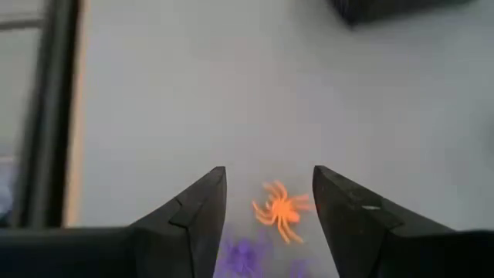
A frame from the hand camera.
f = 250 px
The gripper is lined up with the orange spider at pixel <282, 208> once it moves 10 millimetres right and 34 millimetres down.
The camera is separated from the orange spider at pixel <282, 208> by 146 millimetres.
